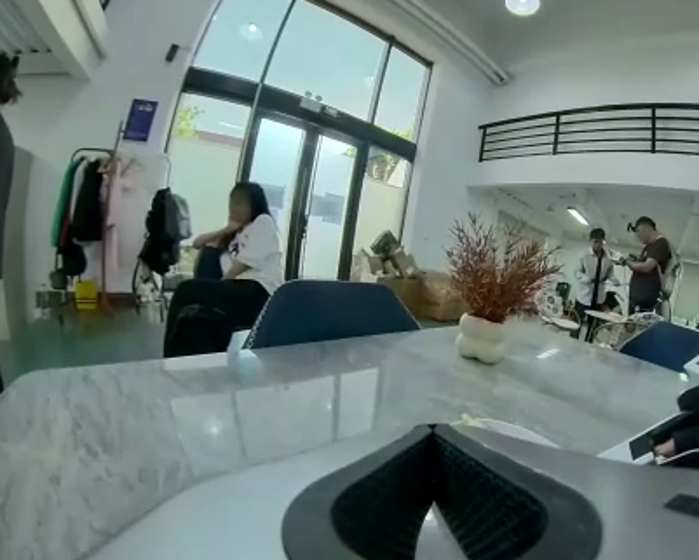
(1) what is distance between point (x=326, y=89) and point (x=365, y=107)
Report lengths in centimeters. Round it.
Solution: About 64cm.
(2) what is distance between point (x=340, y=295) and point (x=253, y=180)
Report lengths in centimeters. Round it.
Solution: About 335cm.
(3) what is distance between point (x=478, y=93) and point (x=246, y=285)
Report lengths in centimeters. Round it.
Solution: About 539cm.
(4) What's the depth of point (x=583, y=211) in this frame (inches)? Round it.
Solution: About 149in.
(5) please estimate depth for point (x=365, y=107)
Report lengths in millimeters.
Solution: About 3755mm.
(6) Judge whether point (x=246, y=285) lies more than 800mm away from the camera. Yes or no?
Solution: Yes.
